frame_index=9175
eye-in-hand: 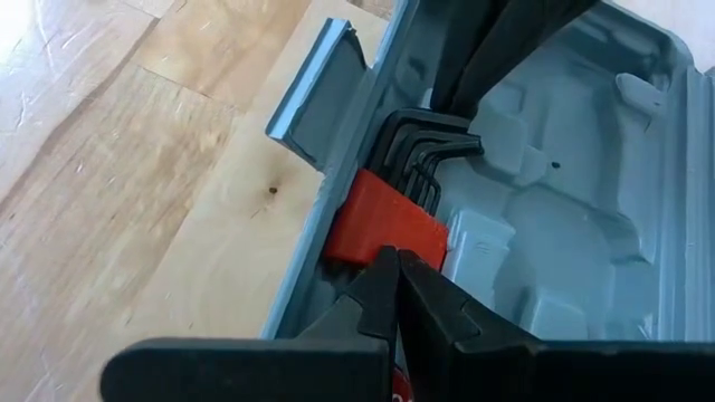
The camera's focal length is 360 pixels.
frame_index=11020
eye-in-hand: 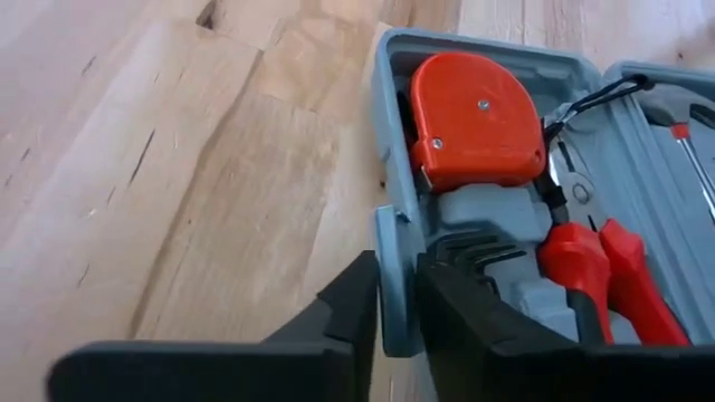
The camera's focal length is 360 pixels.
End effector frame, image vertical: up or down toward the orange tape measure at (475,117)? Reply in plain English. For the jaws to point directly at the orange tape measure at (475,117), the camera frame direction is up.
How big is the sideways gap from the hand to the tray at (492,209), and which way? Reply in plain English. Centering the tool tip on the tray at (492,209) calls for a sideways translation of 1.5 inches right.
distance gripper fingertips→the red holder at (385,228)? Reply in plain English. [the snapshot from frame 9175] Distance from the fingertips to the red holder at (385,228): 0.5 inches.
